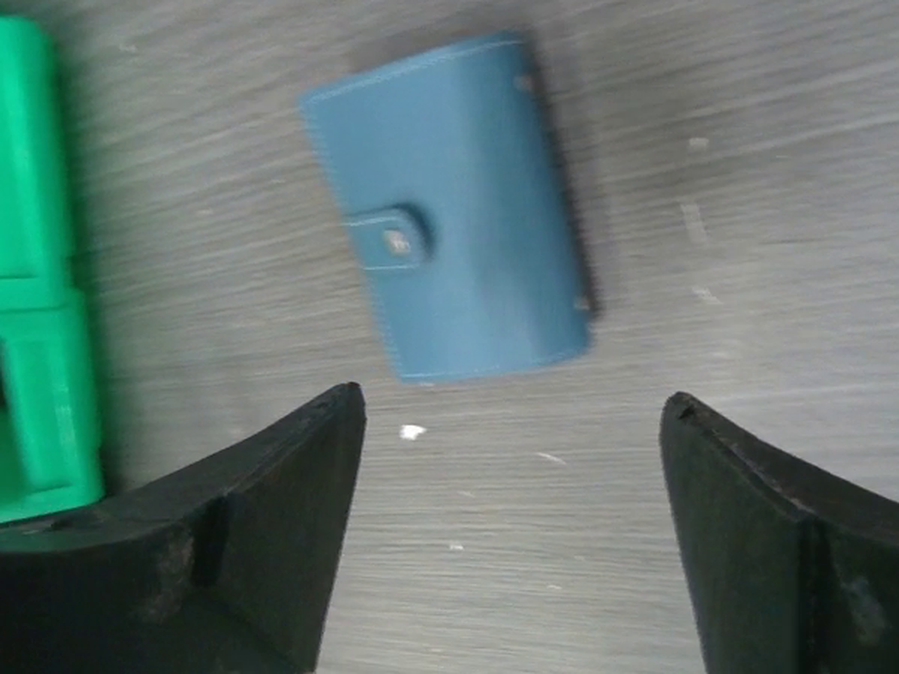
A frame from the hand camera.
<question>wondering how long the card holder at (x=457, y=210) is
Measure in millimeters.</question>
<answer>102 millimeters.</answer>
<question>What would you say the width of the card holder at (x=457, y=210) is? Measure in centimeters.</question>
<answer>7.3 centimeters.</answer>
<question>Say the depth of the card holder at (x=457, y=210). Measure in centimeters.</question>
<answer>20.1 centimeters.</answer>
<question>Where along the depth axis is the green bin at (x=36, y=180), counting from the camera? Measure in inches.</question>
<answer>10.3 inches.</answer>
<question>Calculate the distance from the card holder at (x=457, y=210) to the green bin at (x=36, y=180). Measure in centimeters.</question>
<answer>19.1 centimeters.</answer>
